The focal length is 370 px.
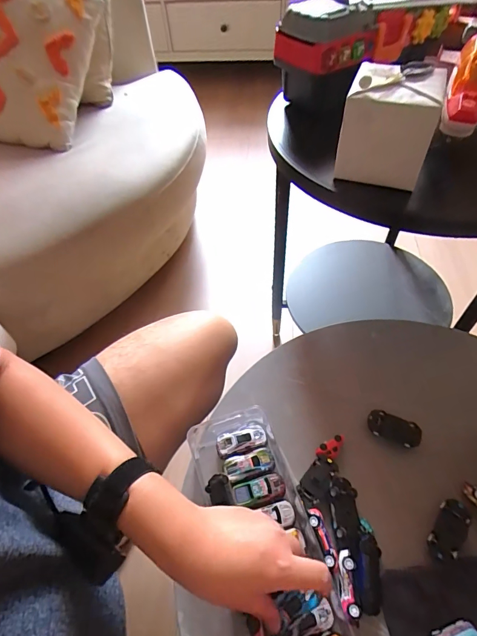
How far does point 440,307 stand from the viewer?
33.95 inches

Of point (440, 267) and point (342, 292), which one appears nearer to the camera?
point (342, 292)

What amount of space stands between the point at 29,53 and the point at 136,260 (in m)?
0.54

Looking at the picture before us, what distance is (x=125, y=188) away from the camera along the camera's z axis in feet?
2.59

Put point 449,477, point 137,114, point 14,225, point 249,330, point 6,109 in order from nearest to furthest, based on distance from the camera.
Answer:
point 449,477 < point 14,225 < point 6,109 < point 137,114 < point 249,330

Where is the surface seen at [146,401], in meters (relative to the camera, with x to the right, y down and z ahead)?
(-0.130, 0.119, 0.522)

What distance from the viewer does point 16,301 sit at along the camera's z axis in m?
0.77

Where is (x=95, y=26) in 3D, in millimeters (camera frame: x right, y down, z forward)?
(-338, -690, 874)

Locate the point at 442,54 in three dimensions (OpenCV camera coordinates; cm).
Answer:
(30.2, -39.1, 54.7)

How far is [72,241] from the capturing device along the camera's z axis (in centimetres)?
73.1

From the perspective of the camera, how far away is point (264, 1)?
1.78 meters

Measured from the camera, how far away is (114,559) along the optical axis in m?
0.34

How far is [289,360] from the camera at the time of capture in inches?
21.93

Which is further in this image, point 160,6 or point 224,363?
point 160,6

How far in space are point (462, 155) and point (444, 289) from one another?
45.6 centimetres

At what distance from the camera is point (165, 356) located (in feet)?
1.80

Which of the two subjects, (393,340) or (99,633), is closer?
(99,633)

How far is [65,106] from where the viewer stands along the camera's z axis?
0.85m

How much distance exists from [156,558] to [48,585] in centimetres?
8.9

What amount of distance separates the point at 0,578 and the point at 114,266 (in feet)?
2.27

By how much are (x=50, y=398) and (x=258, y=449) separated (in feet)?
0.82

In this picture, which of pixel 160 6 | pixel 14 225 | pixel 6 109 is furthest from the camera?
pixel 160 6

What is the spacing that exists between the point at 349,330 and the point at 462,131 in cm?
30.1
